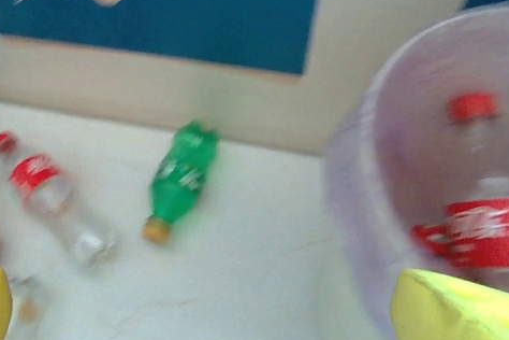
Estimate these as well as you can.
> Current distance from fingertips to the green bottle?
roughly 409 millimetres
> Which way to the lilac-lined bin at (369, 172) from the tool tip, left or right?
right
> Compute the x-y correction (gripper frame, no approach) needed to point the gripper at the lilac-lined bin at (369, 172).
86 millimetres to the right and 39 millimetres down
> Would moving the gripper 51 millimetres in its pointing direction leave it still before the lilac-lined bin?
yep
